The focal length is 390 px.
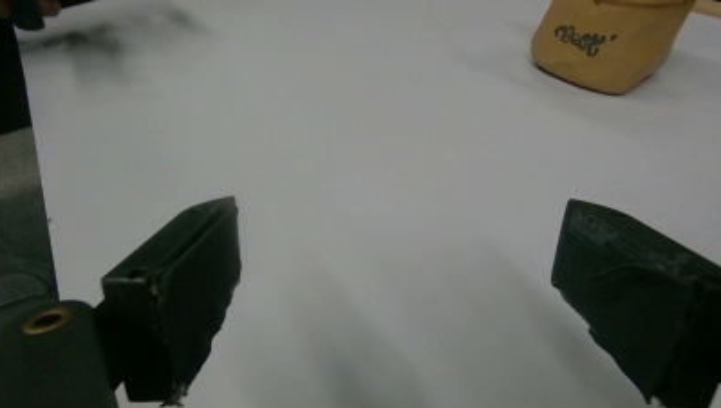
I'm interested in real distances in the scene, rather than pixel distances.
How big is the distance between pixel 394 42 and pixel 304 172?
0.584 feet

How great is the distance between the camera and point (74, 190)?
241mm

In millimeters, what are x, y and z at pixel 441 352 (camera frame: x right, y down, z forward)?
(32, 58, 153)

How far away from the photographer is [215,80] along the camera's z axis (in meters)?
0.324

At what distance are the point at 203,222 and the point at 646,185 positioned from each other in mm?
221

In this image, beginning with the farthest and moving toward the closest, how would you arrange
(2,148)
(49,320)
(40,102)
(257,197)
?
1. (2,148)
2. (40,102)
3. (257,197)
4. (49,320)

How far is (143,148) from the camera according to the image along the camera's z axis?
0.265 meters

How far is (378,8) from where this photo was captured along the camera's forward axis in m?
0.402

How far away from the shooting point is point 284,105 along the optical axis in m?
0.287

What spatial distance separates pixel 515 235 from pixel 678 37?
0.854 ft

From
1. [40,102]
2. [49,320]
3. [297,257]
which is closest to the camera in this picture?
[49,320]

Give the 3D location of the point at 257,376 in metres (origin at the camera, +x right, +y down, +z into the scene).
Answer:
(-0.040, 0.068, 0.153)

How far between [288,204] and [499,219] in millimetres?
112

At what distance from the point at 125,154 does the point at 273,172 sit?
0.111 m

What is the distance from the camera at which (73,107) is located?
12.36 inches

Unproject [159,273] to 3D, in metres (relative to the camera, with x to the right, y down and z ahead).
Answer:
(-0.032, 0.011, 0.062)

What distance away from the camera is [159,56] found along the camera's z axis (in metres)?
0.366

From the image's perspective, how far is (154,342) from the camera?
0.063m

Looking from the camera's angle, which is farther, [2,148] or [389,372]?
[2,148]

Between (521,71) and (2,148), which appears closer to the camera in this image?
(521,71)

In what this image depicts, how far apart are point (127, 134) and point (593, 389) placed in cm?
31.0

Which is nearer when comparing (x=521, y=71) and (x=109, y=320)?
(x=109, y=320)

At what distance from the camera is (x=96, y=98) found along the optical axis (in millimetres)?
320
